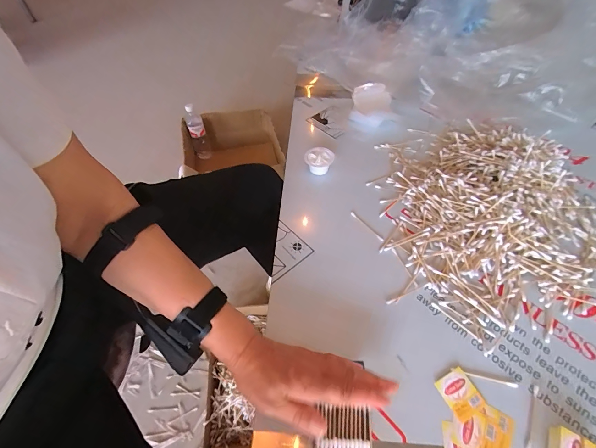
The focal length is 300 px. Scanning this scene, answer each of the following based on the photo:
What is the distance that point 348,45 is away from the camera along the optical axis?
0.778 m

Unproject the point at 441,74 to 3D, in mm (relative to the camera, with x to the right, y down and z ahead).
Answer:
(339, -351, 702)

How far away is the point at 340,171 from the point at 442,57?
1.417 feet

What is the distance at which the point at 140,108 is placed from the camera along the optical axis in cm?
118.1

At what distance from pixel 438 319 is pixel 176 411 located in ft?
2.142

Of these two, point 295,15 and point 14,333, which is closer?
point 14,333

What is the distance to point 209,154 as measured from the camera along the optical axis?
124.4cm

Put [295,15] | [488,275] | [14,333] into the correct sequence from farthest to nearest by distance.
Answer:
1. [295,15]
2. [488,275]
3. [14,333]

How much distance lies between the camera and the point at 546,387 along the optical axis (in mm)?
338

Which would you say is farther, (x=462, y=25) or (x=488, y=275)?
(x=462, y=25)

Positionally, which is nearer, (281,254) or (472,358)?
(472,358)

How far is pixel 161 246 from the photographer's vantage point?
30.5 cm

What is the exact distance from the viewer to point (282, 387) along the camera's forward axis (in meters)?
0.284

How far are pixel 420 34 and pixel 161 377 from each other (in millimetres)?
1053

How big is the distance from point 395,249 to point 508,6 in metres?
0.681

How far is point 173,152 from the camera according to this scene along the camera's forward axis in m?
1.191

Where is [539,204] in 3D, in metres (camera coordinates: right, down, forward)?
(0.375, -0.029, 0.462)

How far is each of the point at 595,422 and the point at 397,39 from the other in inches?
31.21

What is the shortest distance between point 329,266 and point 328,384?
0.575ft

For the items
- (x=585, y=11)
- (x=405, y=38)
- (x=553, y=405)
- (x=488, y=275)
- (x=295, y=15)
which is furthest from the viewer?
(x=295, y=15)

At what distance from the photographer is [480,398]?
0.331 metres

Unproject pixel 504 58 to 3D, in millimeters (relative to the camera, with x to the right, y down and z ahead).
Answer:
(433, -347, 624)

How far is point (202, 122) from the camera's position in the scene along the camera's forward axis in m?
1.181
